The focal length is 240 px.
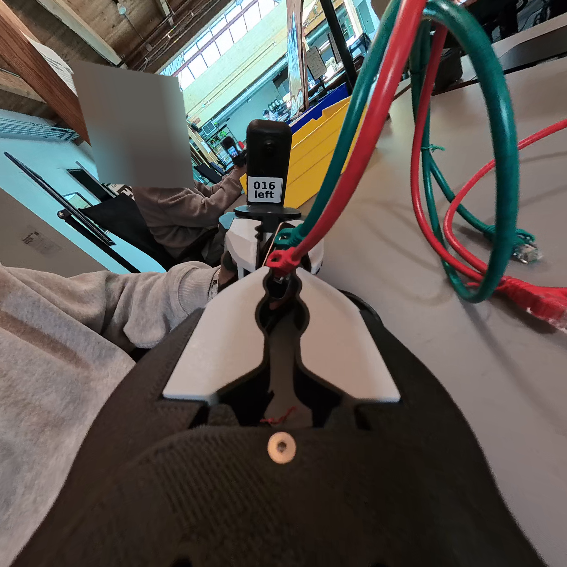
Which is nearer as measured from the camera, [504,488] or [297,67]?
[504,488]

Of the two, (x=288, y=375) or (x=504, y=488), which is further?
(x=288, y=375)

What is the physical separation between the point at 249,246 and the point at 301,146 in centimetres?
37.2

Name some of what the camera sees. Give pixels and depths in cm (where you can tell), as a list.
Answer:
- red boot (280,260): 12.9 cm
- red ethernet cord (346,190)

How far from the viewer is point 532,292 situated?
13.2 cm

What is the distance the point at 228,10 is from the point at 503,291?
7.285 meters

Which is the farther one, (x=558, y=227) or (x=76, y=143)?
(x=76, y=143)

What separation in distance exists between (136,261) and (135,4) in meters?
4.230

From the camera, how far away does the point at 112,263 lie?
368.0 centimetres

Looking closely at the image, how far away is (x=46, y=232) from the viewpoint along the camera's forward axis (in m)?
3.193

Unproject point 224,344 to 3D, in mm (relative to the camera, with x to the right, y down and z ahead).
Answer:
(-20, 20, 80)

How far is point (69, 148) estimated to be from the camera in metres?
4.564

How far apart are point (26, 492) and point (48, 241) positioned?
434.1 centimetres

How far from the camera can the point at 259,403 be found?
0.689ft

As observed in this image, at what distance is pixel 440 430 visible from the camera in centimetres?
5.8

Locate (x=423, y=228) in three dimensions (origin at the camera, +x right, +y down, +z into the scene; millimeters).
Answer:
(108, -42, 182)

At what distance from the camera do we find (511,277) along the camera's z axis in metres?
0.160

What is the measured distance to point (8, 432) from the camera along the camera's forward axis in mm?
191
